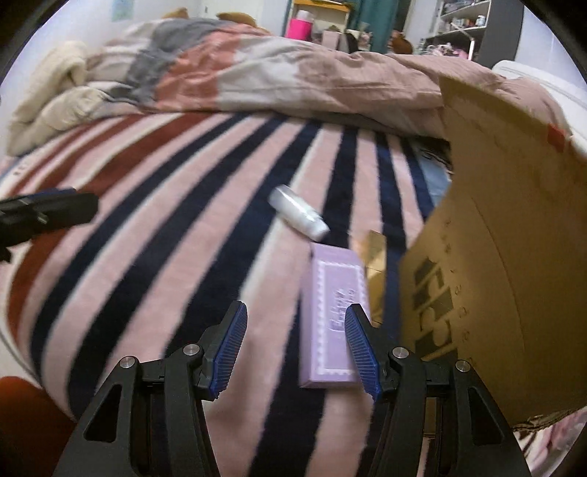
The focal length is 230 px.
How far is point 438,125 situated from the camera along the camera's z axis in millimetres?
353

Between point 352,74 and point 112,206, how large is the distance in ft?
1.43

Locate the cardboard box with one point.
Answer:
(495,275)

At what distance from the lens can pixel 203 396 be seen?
0.201 feet

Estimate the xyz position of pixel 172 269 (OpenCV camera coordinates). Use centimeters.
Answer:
(-9.4, 1.5, 15.9)

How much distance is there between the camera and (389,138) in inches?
16.70

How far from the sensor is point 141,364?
6.5 centimetres

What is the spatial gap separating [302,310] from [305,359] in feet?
0.12

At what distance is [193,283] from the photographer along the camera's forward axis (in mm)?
155

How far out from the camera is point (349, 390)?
0.12 meters

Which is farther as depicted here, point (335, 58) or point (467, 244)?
point (335, 58)

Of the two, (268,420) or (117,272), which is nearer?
(268,420)

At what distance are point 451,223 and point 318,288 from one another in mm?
96

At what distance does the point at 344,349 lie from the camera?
0.12 m

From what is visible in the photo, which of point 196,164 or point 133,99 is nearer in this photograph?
point 196,164

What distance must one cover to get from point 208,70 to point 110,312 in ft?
1.54

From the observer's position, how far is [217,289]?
15.6 cm

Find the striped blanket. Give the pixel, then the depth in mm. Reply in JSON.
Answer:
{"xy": [165, 238], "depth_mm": 175}

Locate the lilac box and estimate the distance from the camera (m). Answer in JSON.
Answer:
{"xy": [336, 316], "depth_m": 0.128}

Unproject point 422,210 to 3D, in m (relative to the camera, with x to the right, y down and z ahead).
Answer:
(0.175, -0.055, 0.266)
